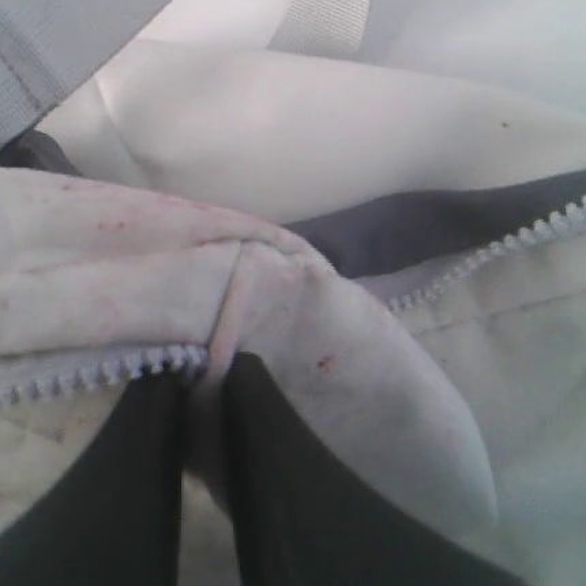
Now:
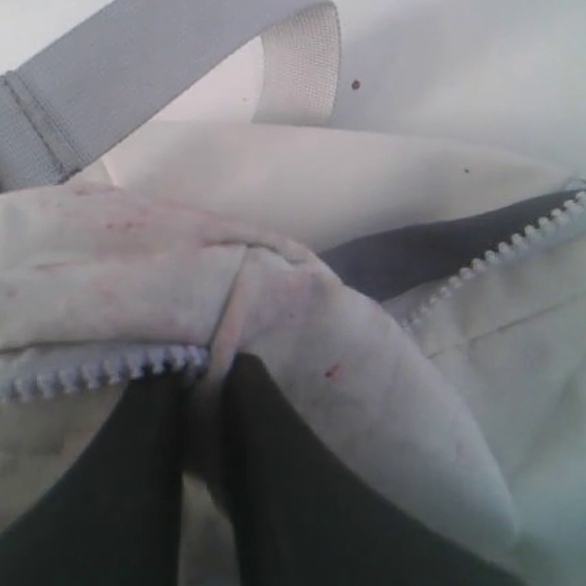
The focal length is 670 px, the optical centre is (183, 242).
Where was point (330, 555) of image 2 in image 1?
on the gripper
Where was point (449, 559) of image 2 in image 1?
on the gripper
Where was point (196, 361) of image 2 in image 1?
moved
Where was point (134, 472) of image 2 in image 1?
on the gripper
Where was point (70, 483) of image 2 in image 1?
on the gripper
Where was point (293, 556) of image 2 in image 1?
on the gripper
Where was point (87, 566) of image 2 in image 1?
on the gripper
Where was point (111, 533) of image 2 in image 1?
on the gripper
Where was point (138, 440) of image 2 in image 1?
on the gripper
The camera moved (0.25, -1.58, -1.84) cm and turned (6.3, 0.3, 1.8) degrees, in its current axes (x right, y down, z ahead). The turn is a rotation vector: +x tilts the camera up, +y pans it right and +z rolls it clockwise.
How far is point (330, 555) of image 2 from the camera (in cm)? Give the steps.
In image 1: it moves with the camera, so can't triangulate
Depth ≈ 6.1 cm
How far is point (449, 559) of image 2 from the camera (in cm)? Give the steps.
In image 1: it moves with the camera, so can't triangulate
Depth ≈ 6.1 cm
